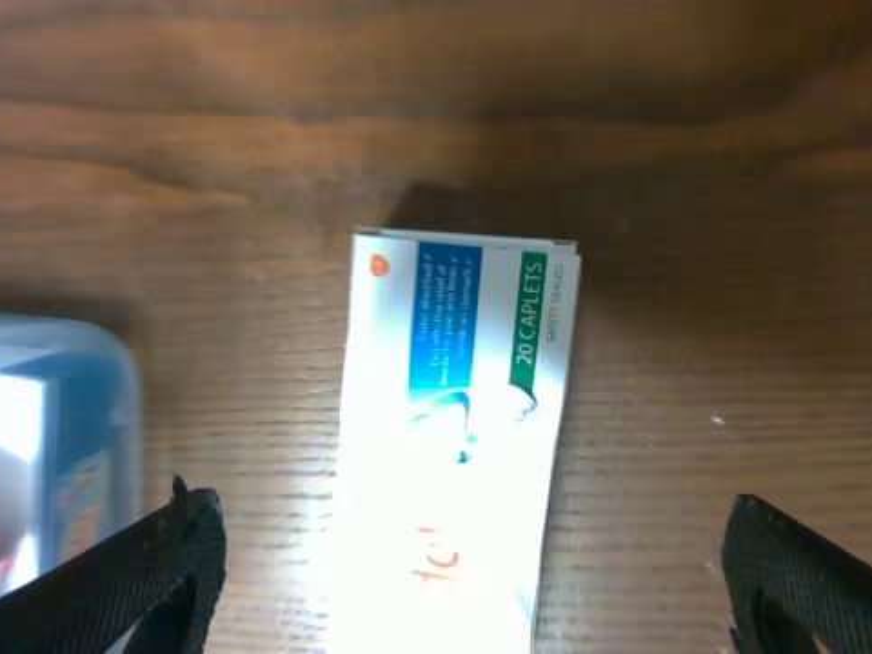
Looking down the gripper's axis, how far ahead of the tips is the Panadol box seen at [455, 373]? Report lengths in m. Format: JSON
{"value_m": 0.04}

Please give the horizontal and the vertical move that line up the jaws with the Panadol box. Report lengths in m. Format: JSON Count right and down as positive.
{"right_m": 0.00, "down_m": -0.01}

